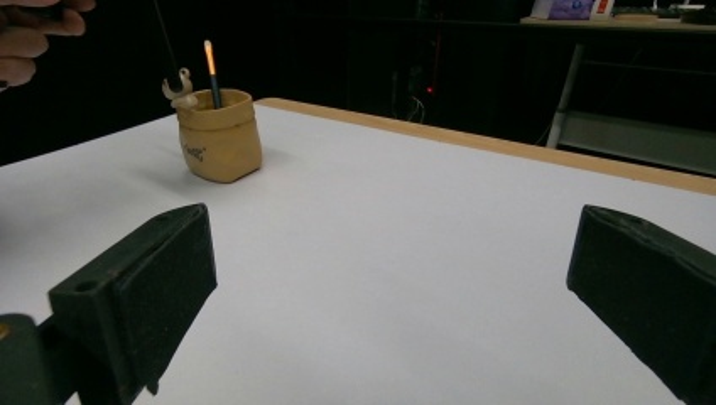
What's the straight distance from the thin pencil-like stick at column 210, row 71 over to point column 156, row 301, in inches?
14.2

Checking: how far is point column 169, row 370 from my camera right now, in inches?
7.6

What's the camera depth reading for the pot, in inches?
13.7

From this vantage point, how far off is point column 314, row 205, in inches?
13.1

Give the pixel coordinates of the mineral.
Mineral not visible

